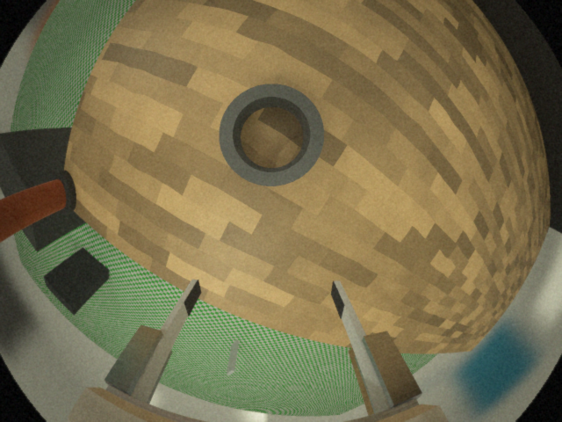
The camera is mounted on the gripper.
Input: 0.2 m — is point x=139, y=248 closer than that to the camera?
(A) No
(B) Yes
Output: A
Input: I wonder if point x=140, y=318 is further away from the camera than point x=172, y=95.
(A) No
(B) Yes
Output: B
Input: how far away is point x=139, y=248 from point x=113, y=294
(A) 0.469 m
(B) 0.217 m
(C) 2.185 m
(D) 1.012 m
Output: C
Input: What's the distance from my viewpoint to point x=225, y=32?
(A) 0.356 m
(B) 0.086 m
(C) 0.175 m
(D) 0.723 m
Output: C
